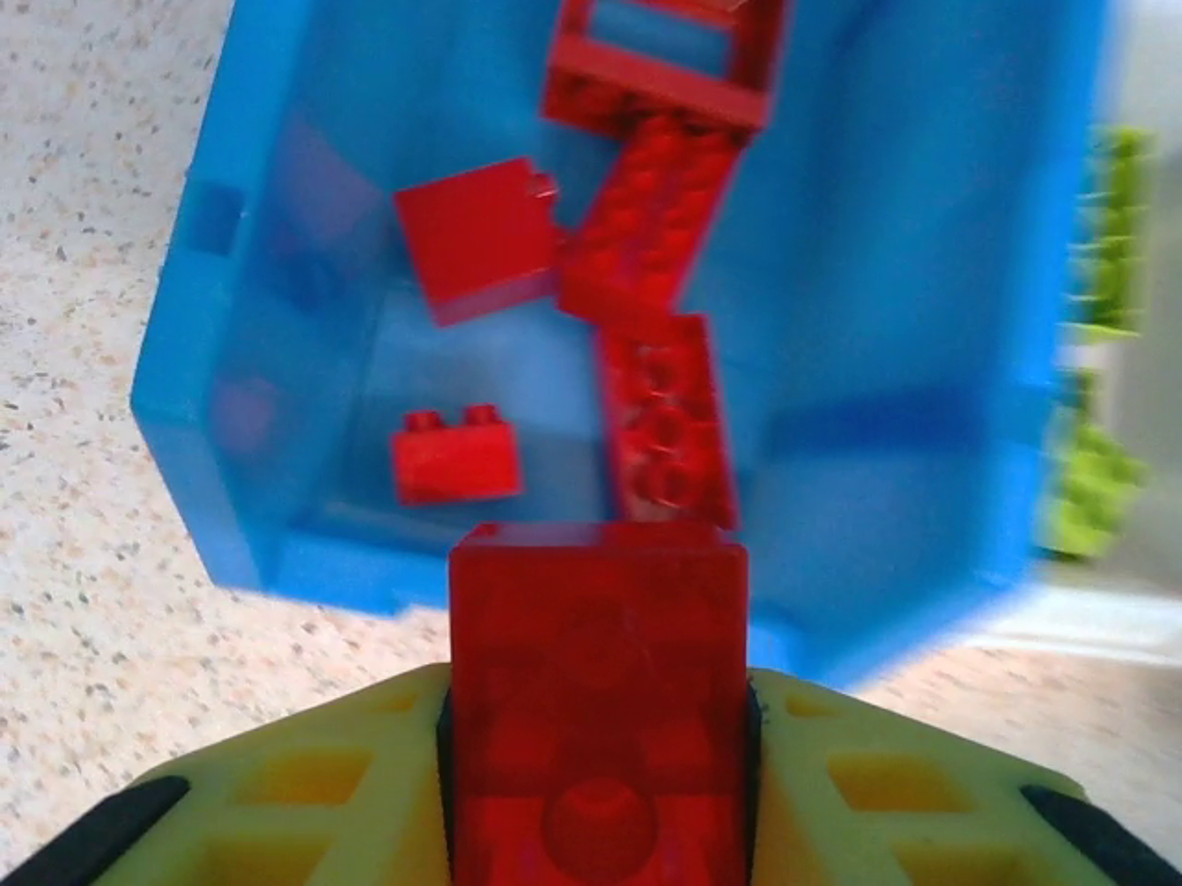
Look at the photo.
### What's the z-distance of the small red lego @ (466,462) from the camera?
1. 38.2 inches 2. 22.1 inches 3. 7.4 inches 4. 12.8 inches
3

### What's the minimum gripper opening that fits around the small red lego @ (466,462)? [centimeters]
2.0 centimeters

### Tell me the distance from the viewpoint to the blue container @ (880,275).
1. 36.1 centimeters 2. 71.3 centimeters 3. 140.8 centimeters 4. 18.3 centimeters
4

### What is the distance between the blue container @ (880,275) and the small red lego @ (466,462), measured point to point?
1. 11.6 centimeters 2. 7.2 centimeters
1

